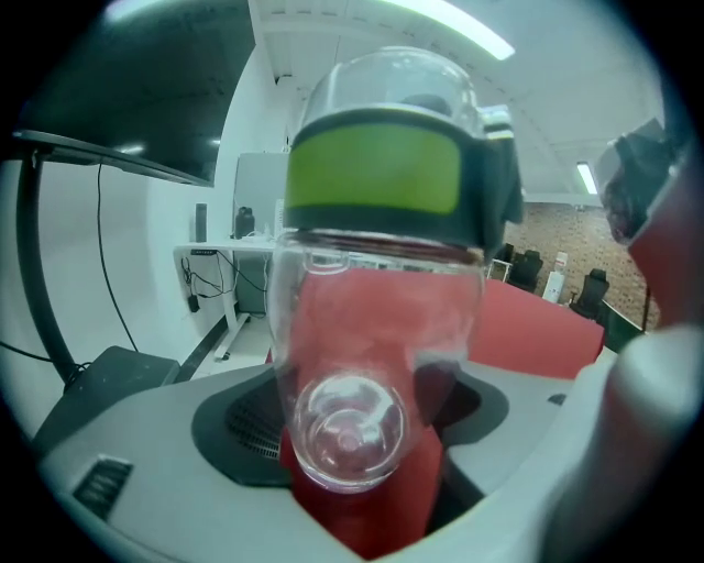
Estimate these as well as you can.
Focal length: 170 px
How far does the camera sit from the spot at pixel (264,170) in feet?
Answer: Depth: 3.8 ft.
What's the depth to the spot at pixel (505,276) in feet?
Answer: Looks like 11.3 ft.
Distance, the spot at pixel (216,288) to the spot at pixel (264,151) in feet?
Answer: Somewhere around 5.2 ft.
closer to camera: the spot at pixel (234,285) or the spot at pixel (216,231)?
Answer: The spot at pixel (216,231) is closest.
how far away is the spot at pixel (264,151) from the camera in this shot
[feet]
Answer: 4.8 ft.
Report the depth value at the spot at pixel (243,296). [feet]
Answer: The depth is 4.6 ft.
